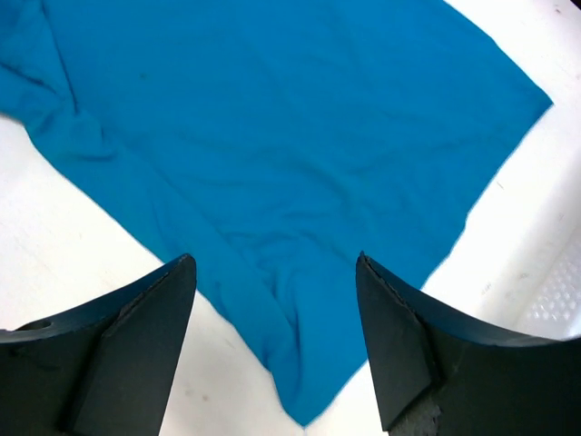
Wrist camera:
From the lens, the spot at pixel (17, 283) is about 31.9 centimetres away.
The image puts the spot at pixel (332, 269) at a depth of 34.5 centimetres.
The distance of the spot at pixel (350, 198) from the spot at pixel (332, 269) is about 7.2 centimetres.
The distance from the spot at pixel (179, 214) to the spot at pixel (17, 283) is 15.7 centimetres.
